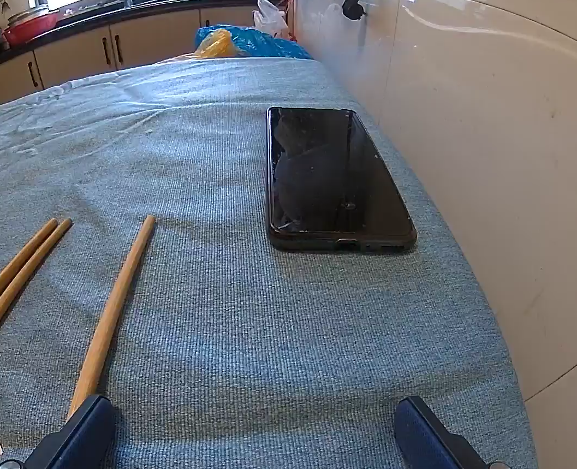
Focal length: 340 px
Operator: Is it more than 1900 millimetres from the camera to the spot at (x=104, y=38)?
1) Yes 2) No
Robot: 2)
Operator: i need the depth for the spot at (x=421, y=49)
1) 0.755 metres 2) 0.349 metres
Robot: 2)
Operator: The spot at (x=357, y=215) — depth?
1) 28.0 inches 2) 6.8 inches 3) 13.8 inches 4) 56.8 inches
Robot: 2)
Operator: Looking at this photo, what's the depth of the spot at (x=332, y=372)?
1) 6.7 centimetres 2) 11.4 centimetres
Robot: 2)
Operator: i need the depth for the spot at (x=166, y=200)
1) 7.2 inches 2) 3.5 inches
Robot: 1)
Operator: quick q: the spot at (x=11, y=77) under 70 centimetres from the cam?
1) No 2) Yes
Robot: 1)
